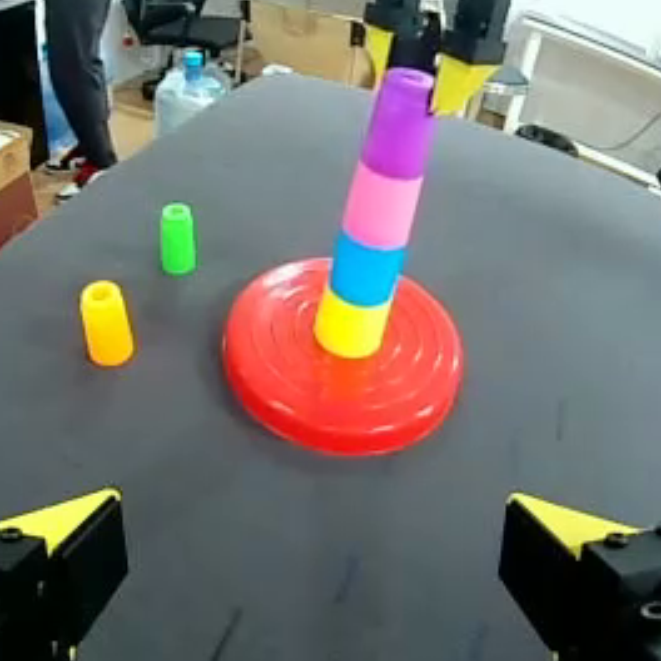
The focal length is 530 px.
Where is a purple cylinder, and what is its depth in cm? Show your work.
Location: (399, 143)
Edges: (370, 115), (433, 131)
Apparent size = sqrt((433 - 370)^2 + (131 - 115)^2) = 65 px
True size ≈ 3.5 cm
Distance = focal length * true size / apparent size = 530 * 3.5 / 65 = 28.5 cm
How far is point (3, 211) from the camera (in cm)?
136.2
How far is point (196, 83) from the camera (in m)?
1.82
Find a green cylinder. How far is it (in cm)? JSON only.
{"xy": [176, 219], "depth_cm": 41.7}
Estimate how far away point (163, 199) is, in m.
0.53
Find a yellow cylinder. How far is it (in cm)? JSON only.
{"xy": [103, 311], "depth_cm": 33.0}
